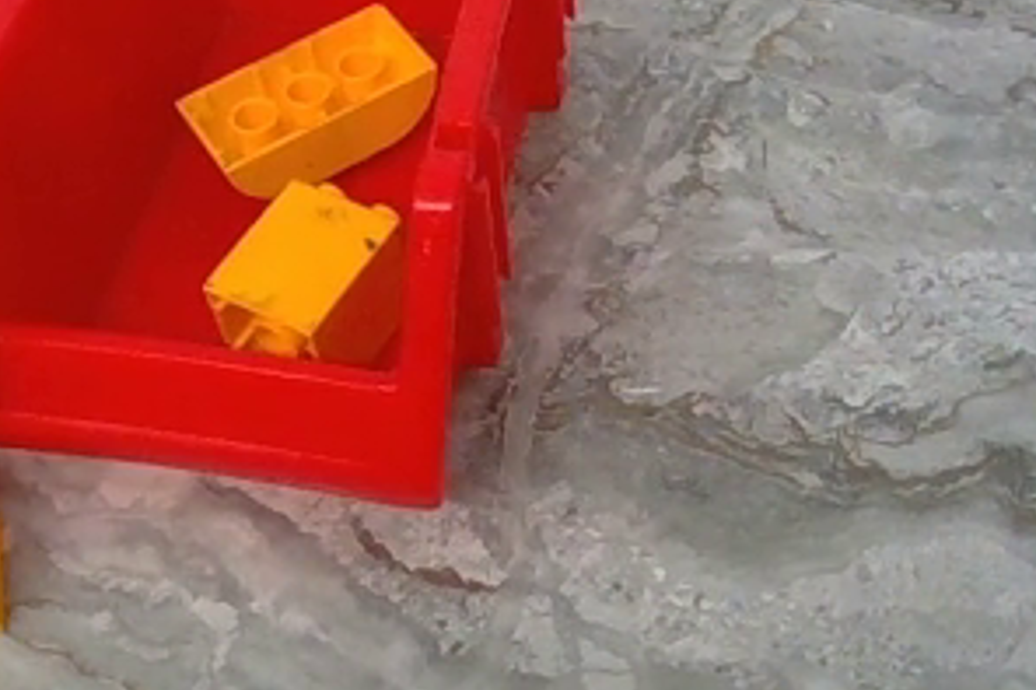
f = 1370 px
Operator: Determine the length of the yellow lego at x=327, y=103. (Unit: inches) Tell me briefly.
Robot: It comes to about 2.5 in.
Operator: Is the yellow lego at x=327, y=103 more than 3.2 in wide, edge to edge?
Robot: No
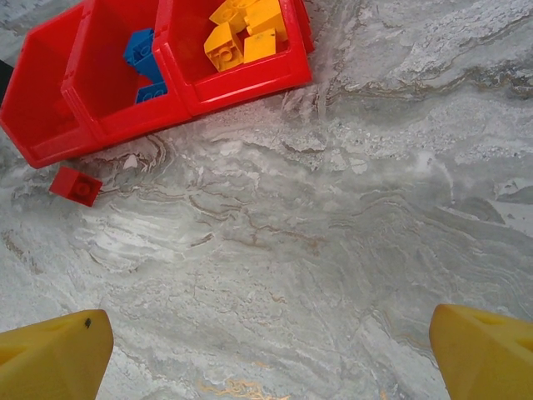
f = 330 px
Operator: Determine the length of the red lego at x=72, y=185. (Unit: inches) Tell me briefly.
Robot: It comes to about 2.0 in.
